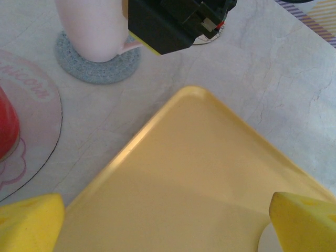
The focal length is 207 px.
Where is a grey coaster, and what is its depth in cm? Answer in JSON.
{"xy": [98, 67], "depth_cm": 25.2}
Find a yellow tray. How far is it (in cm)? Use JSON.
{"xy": [199, 174], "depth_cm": 23.6}
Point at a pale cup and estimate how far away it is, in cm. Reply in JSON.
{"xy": [92, 26], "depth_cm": 19.1}
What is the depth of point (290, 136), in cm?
30.4
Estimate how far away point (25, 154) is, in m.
0.20
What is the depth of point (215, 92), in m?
0.30
